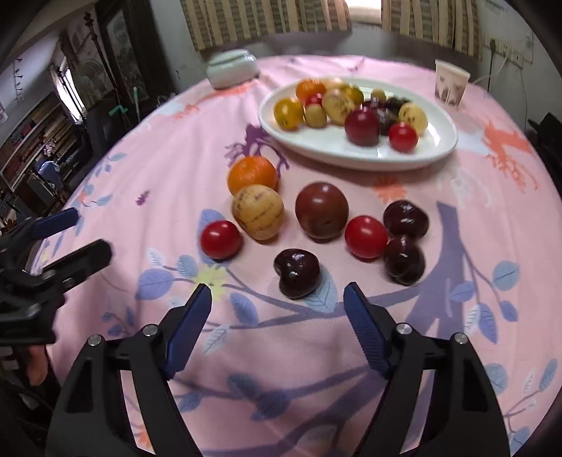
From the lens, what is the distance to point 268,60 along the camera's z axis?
0.57 metres

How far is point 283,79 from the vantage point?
0.40 m

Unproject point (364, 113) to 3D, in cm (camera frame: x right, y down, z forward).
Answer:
(8.9, -11.9, 18.7)

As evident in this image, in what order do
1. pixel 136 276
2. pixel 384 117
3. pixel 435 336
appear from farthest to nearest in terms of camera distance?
pixel 384 117 → pixel 136 276 → pixel 435 336

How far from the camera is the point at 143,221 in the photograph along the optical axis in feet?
0.70

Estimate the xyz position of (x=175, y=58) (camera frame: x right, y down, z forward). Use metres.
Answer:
(-0.752, -1.256, 1.080)

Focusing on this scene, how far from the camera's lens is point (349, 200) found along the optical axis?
0.18 meters

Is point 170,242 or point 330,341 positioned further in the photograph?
point 170,242

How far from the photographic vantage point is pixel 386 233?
0.14 m

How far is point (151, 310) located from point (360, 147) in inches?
10.08

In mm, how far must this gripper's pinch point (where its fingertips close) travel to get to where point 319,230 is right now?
49

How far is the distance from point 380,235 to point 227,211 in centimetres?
13.3

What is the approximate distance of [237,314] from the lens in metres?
0.14

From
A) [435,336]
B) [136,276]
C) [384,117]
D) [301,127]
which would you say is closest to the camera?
[435,336]

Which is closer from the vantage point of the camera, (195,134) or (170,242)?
(170,242)

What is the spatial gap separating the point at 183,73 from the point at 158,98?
11.66 inches

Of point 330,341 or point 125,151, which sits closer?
point 330,341

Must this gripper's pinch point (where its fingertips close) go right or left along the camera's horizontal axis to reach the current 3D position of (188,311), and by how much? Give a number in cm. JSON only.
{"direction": "left", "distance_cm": 4.0}

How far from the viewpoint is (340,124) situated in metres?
0.24

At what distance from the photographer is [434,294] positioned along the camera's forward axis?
11.8cm

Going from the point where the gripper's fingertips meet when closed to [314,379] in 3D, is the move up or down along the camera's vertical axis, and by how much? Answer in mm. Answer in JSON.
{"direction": "down", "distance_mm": 53}

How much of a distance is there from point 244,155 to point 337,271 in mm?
173

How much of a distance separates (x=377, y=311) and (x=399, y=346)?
2.1cm

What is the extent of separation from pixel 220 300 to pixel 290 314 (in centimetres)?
5.2

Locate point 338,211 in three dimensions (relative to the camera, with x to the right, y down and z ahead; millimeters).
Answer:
(40, -12, 142)

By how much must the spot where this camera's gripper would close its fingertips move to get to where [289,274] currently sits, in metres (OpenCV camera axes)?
(0.006, -0.009, 0.000)

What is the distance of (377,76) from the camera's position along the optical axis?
355 mm
